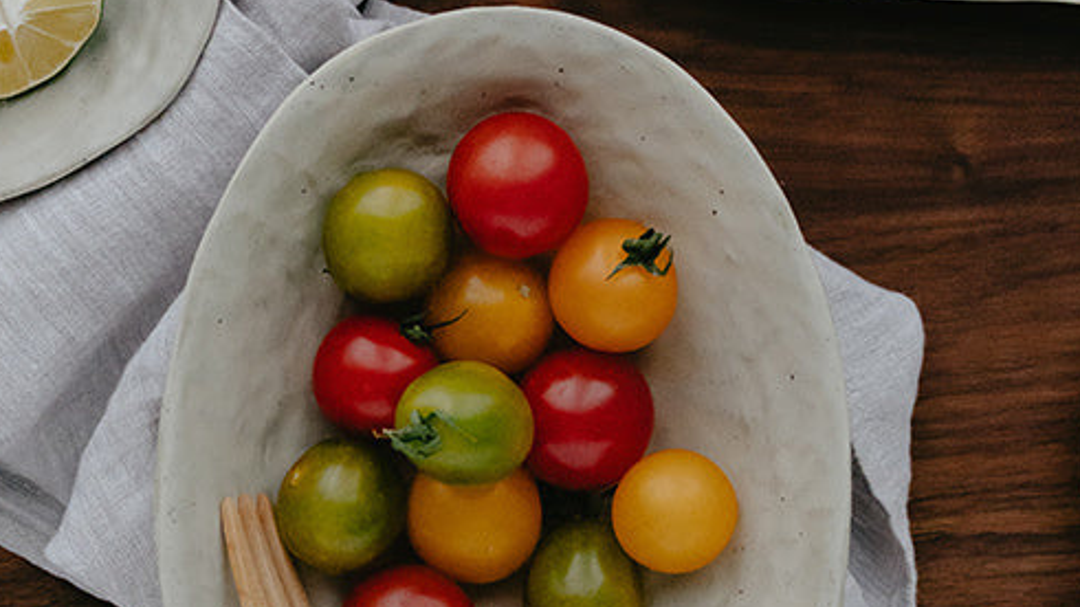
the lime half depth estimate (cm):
51
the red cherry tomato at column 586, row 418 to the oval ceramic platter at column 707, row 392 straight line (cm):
3
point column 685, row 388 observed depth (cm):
51
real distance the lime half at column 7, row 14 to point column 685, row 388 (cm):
17
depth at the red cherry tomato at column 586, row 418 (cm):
49
